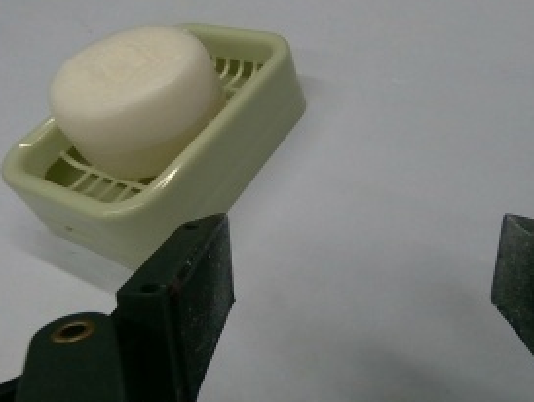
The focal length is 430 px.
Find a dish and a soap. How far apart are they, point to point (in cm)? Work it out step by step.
Dish: pixel (209, 149), depth ≈ 16.1 cm
Soap: pixel (131, 86), depth ≈ 15.3 cm
Offset in the image plane ≈ 3.4 cm
Depth offset = 16.1 - 15.3 = 0.8 cm
Total distance = √(offset in the image plane² + depth offset²) = √(3.4² + 0.8²) = 3.5 cm
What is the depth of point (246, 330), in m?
0.146
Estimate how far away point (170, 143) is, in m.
0.160
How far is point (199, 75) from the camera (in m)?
0.161
